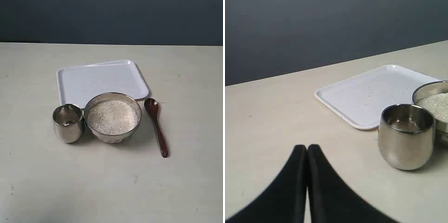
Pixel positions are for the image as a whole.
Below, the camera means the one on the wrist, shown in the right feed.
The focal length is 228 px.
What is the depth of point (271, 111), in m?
0.541
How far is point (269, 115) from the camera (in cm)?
52.7
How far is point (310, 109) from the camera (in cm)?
52.9
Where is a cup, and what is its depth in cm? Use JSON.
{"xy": [407, 135], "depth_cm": 31.0}
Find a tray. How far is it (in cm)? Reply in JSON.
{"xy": [372, 94], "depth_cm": 55.0}
